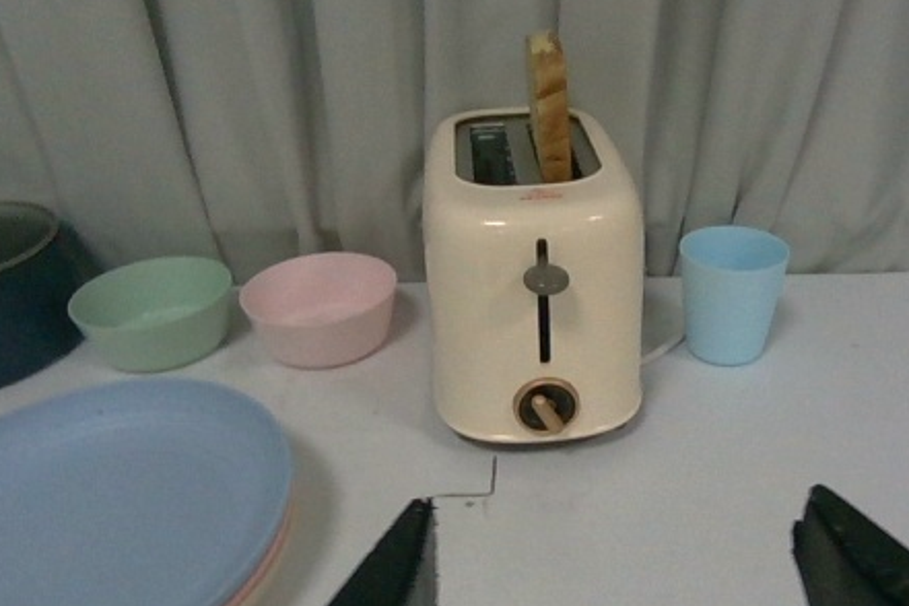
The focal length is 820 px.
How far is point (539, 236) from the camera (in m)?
0.445
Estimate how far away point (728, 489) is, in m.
0.484
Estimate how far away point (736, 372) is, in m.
0.597
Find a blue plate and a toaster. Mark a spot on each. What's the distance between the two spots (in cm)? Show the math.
Blue plate: at (56, 547), depth ≈ 45.4 cm
Toaster: at (534, 262), depth ≈ 44.8 cm
Difference across the image ≈ 31.0 cm
Depth difference = 45.4 - 44.8 = 0.6 cm
Straight-line distance = √(difference across the image² + depth difference²) = √(31.0² + 0.6²) = 31.0 cm
